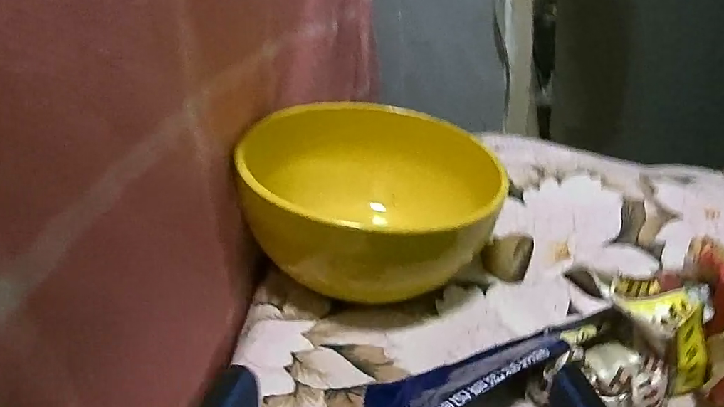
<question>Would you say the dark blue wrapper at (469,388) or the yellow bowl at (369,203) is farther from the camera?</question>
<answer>yellow bowl</answer>
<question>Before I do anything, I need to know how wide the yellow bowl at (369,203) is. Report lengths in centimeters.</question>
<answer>11.5</answer>
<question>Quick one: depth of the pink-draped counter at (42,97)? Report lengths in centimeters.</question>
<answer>6.5</answer>
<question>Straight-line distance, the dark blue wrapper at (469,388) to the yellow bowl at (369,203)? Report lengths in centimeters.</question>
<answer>16.7</answer>
